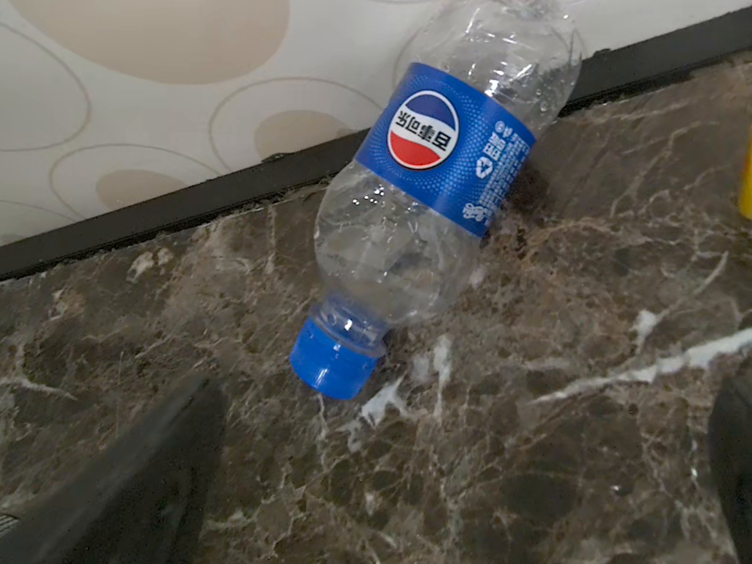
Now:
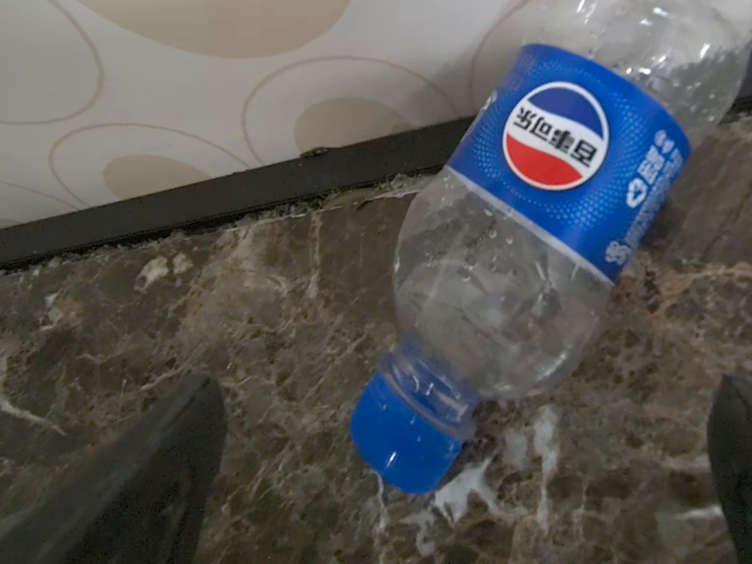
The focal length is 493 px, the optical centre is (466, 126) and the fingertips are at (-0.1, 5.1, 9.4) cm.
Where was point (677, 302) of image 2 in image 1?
[539, 250]
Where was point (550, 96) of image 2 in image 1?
[420, 101]
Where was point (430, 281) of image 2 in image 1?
[341, 244]
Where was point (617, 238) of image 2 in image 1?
[471, 201]
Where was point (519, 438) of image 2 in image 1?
[423, 360]
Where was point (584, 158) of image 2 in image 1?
[442, 144]
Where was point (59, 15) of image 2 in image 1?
[51, 61]
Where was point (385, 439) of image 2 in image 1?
[315, 361]
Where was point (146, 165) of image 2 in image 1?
[132, 179]
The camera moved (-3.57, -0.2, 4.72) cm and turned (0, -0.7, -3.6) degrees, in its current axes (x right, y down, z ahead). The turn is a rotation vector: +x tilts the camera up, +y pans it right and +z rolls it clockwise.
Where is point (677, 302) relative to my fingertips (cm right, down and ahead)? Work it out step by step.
Same point in image 1: (539, 250)
Lens distortion: small
With the camera's turn undone = (539, 250) rotated by (0, 0.7, 3.6) degrees = (537, 255)
Parallax in x = 537 - 677 = -140 px
Pixels from centre = 537 - 466 = 71 px
Depth = (focal length · move right - pixels from centre · move ahead) / parallax = (493 · (-3.57) - 71 · 4.72) / (-140) = (-1760.01 - 335.12) / (-140) = -2095.13 / (-140) = 15.0 cm
Right of the camera ≈ 6.5 cm
Down from the camera ≈ 5.0 cm
Offset = (right, down, depth) - fingertips = (6.5, 5.0, 15.0) - (-0.1, 5.1, 9.4) = (6.6, -0.1, 5.6) cm
If I closed now, would that point be between the fingertips? no
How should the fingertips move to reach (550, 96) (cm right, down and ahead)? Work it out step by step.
Same point in image 1: (420, 101)
Lens distortion: small
With the camera's turn undone = (420, 101) rotated by (0, 0.7, 3.6) degrees = (428, 98)
Parallax in x = 428 - 550 = -122 px
Pixels from centre = 428 - 466 = -38 px
Depth = (focal length · move right - pixels from centre · move ahead) / parallax = (493 · (-3.57) - (-38) · 4.72) / (-122) = (-1760.01 - (-179.36)) / (-122) = -1580.65 / (-122) = 13.0 cm
Right of the camera = (x - centre x) · depth / focal length = (550 - 466) · 13.0 / 493 = 2.2 cm
Down from the camera = (y - centre y) · depth / focal length = (96 - 126) · 13.0 / 493 = -0.8 cm
Offset = (right, down, depth) - fingertips = (2.2, -0.8, 13.0) - (-0.1, 5.1, 9.4) = (2.3, -5.9, 3.6) cm
If I closed now, would that point be between the fingertips? no
